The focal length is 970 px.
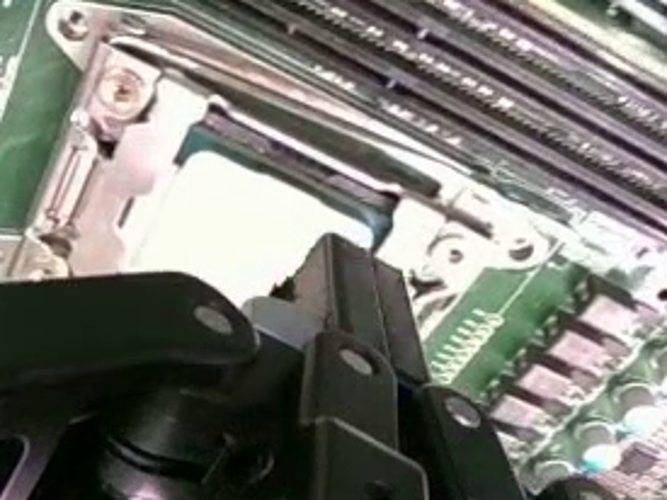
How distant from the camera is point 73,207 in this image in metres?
0.190

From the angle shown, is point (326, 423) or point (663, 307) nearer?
point (326, 423)

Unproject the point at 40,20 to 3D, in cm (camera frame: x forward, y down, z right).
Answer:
(17.4, -4.1, -5.3)

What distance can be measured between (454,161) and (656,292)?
0.054 metres

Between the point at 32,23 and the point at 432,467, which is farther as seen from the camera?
the point at 32,23

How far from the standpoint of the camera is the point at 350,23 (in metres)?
0.172

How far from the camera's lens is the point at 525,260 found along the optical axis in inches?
7.73

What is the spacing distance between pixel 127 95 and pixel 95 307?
79 mm

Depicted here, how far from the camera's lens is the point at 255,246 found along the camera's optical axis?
0.190m

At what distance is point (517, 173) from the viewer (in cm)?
18.6

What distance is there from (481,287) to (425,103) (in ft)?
0.148

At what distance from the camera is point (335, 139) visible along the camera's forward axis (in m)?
0.182

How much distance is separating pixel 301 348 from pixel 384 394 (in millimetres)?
13

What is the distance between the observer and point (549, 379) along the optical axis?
0.207 meters

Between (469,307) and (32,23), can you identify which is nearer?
(32,23)

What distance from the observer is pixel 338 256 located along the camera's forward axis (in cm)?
15.6

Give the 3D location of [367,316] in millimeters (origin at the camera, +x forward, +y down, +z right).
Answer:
(142, 10, 5)

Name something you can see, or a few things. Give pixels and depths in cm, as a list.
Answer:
- cpu (231, 219): 18.7 cm
